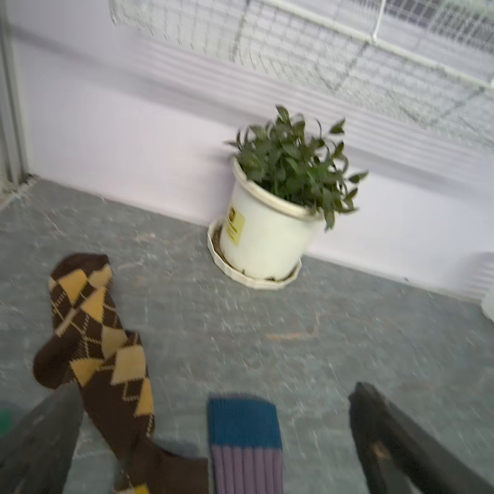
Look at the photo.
Question: which way does the potted plant need to move to get to the dark-brown argyle sock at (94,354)? left or right?
Answer: Left.

Question: Is the dark-brown argyle sock down or up from the potted plant, going by the image?
Answer: Down.

